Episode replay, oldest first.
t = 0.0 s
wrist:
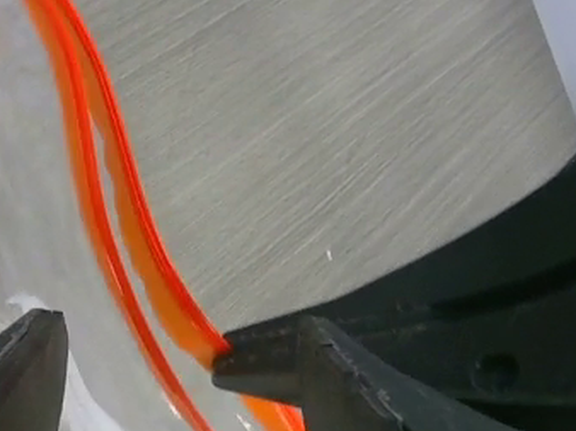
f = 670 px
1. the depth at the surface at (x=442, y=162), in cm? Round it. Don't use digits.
Sixty centimetres
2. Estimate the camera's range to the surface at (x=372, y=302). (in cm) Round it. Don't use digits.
Sixteen centimetres
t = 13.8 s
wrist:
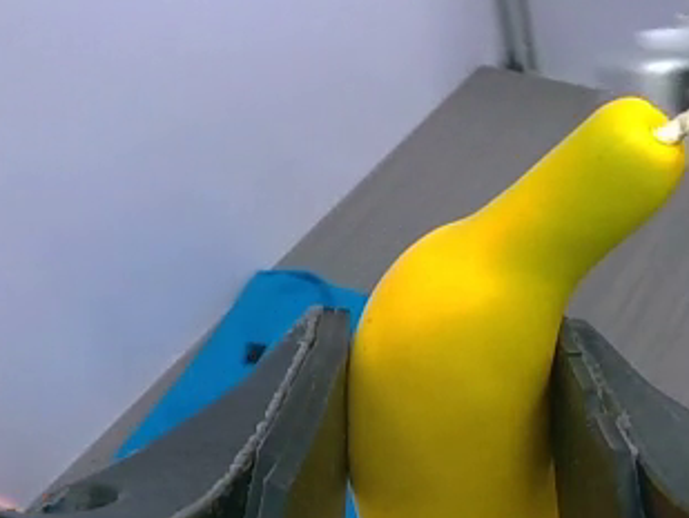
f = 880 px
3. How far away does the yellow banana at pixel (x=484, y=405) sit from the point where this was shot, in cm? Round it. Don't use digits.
Twelve centimetres
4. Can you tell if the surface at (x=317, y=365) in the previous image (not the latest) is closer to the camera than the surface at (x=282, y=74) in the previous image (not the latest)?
Yes
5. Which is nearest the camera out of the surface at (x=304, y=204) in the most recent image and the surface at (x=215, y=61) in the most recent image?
The surface at (x=215, y=61) in the most recent image
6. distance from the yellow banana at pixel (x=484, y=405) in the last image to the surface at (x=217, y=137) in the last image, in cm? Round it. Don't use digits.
Fifty-eight centimetres
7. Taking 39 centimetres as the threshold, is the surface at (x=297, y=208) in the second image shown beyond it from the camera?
Yes
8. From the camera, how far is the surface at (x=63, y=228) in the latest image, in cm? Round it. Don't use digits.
Sixty centimetres
